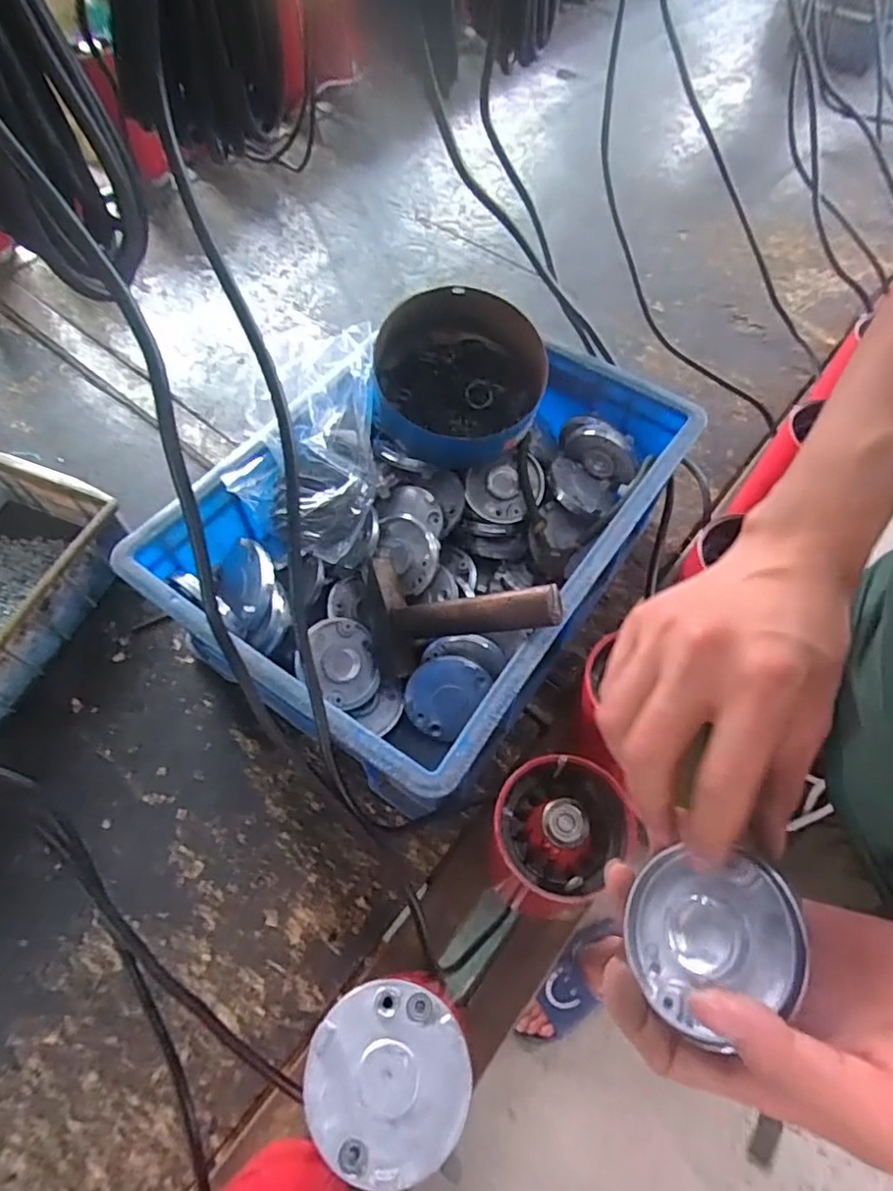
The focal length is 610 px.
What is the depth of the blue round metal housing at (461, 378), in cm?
52.4
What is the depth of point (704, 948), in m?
0.244
